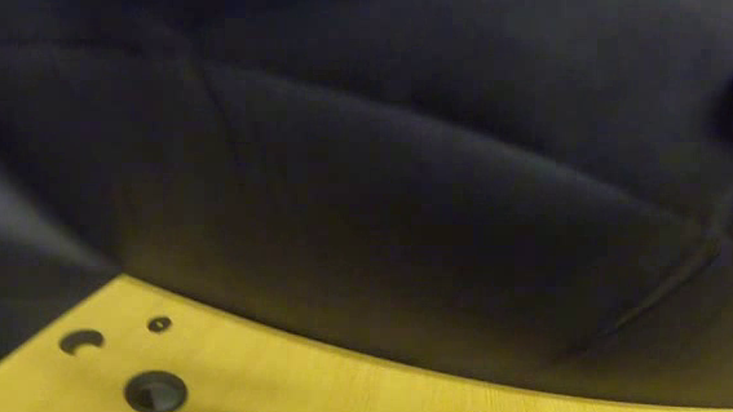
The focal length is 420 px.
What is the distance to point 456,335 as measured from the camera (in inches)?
12.12

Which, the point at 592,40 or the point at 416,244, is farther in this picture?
the point at 416,244

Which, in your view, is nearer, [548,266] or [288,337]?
[548,266]

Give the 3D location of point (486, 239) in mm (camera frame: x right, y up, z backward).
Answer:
(74, -23, -246)

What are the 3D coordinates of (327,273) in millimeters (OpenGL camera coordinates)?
(-28, -55, -295)

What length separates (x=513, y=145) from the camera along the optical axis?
0.208 metres

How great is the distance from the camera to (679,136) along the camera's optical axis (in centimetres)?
17.9

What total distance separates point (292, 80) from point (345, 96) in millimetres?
31

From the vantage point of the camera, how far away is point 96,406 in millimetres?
229

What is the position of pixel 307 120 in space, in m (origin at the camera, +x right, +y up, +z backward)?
(-0.033, 0.055, -0.226)

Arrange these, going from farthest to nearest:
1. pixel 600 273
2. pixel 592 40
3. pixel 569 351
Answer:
1. pixel 569 351
2. pixel 600 273
3. pixel 592 40

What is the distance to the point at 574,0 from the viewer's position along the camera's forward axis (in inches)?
6.31

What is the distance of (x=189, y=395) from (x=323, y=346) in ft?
0.448

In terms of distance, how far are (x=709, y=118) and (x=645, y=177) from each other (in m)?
0.059

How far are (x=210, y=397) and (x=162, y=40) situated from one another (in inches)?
11.47

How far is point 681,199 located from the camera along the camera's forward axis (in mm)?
198

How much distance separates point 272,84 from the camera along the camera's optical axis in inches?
8.53

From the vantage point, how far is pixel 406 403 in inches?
12.29

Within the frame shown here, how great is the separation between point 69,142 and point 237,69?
173 millimetres

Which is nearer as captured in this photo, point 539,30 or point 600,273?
point 539,30

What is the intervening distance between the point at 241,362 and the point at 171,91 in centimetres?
25.3

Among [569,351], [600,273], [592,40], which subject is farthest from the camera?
[569,351]

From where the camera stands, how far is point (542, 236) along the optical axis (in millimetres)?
236
